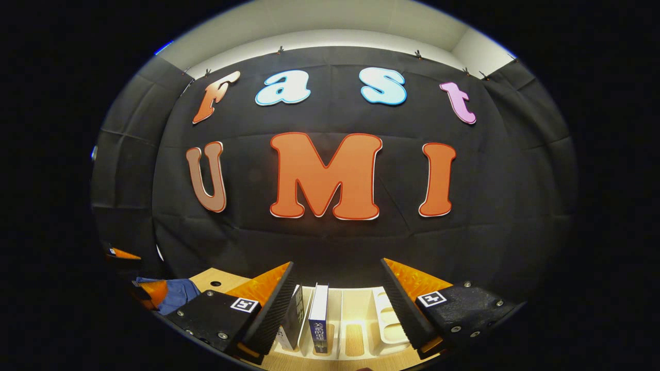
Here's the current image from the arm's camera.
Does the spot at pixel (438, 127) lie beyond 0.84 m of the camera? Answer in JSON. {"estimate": false}
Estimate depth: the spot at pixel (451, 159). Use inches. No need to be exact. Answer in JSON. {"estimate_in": 20}
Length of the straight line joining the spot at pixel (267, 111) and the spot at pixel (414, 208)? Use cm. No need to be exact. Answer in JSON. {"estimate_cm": 65}
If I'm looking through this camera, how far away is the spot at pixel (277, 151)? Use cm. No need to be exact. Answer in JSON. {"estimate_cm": 51}
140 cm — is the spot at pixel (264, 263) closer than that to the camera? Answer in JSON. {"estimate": true}
